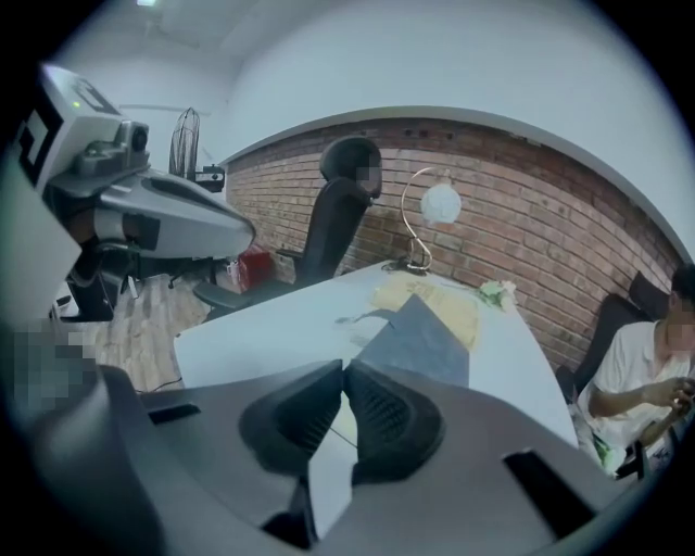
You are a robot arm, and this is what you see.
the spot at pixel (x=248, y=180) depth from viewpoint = 135.0 centimetres.
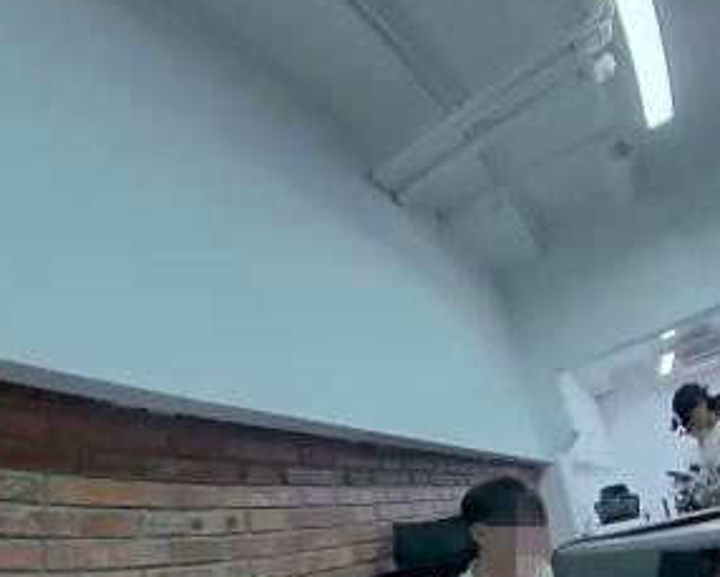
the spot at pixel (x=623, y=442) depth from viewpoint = 448.0 centimetres.
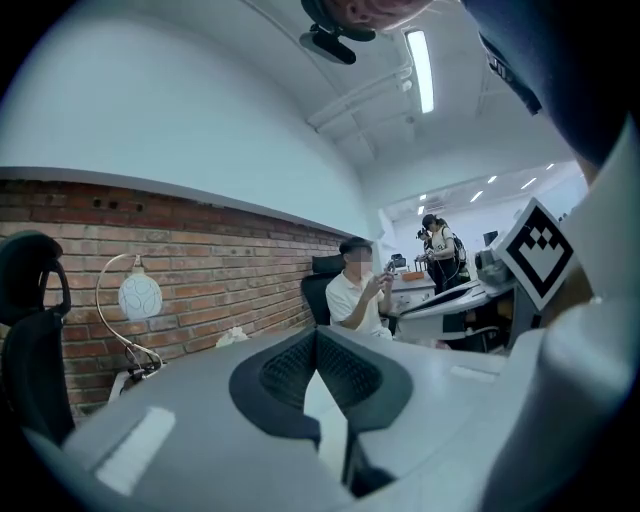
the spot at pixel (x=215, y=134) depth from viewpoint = 56.0 centimetres.
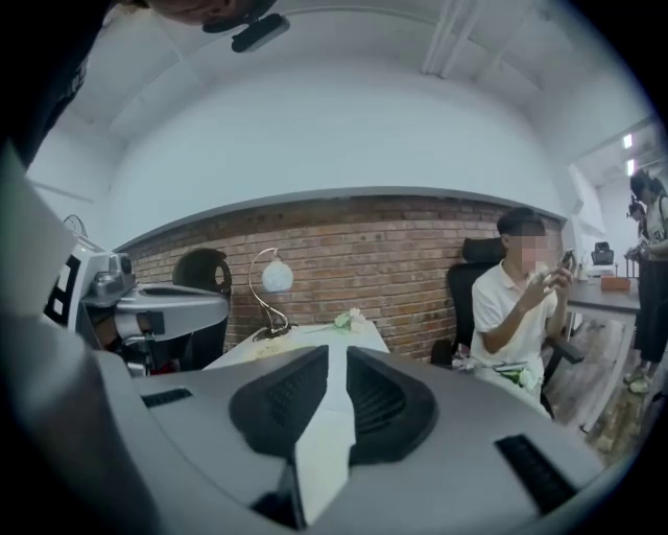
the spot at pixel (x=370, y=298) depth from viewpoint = 82.4 centimetres.
